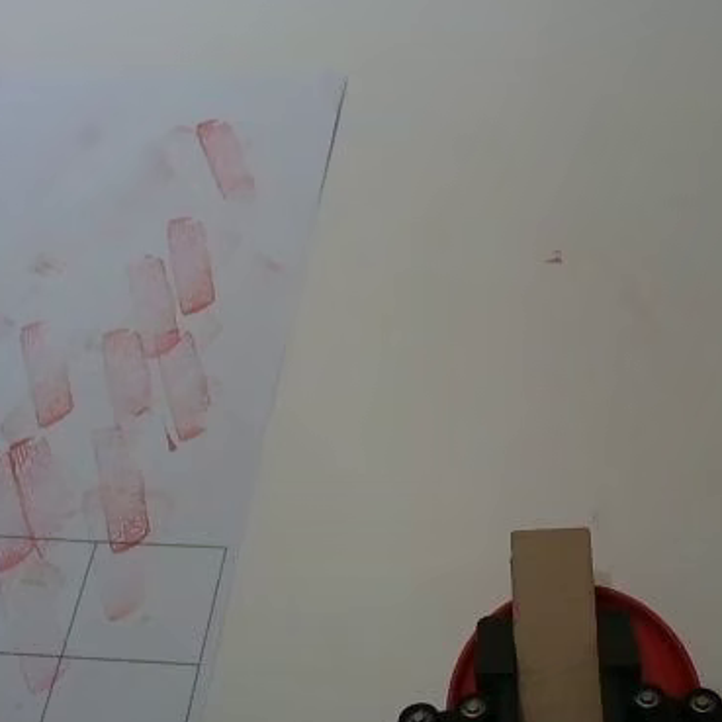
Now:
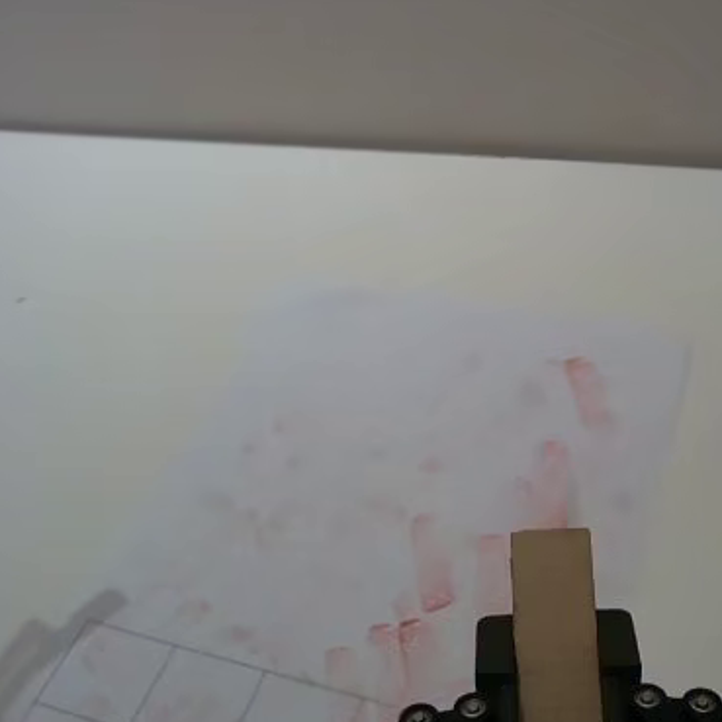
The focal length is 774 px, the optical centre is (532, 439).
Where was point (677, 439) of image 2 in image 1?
[327, 193]
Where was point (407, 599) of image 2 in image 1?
[19, 418]
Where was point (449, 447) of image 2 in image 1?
[61, 242]
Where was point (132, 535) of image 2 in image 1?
out of view
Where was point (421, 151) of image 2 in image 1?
out of view
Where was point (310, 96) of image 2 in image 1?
out of view
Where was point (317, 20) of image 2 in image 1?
out of view
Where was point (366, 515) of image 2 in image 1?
out of view
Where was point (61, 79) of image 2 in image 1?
out of view
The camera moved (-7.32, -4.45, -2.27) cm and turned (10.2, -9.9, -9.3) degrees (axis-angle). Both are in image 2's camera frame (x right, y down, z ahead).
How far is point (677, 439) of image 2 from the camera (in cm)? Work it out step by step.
Same point in image 1: (327, 193)
Lens distortion: small
With the camera's turn undone = (327, 193) rotated by (-10.2, 9.9, 9.3) degrees = (499, 325)
Parallax in x = 499 - 677 = -178 px
Pixels from centre = 499 - 532 = -33 px
Depth = (focal length · move right - pixels from centre · move ahead) / parallax = (774 · (-7.32) - (-33) · (-2.27)) / (-178) = (-5665.68 - 74.91) / (-178) = -5740.59 / (-178) = 32.3 cm
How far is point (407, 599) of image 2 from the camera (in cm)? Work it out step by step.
Same point in image 1: (19, 418)
Lens distortion: small
With the camera's turn undone = (19, 418) rotated by (-10.2, 9.9, 9.3) degrees = (191, 486)
Parallax in x = 191 - 407 = -216 px
Pixels from centre = 191 - 532 = -341 px
Depth = (focal length · move right - pixels from centre · move ahead) / parallax = (774 · (-7.32) - (-341) · (-2.27)) / (-216) = (-5665.68 - 774.07) / (-216) = -6439.75 / (-216) = 29.8 cm
